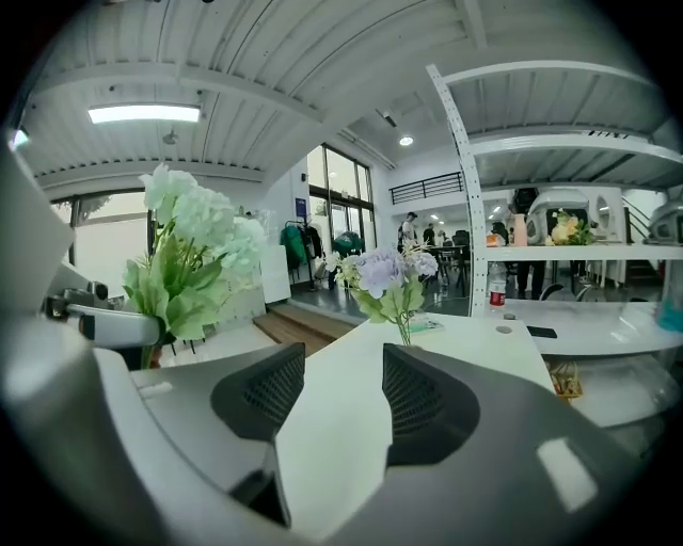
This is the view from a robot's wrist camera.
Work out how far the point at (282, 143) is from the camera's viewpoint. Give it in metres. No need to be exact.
2.17m
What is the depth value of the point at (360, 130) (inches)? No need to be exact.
170in
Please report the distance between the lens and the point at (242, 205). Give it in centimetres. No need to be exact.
280cm
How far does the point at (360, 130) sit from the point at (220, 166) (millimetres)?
4328mm
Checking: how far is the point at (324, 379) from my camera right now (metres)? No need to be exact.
0.35m
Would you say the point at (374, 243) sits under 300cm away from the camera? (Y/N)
N
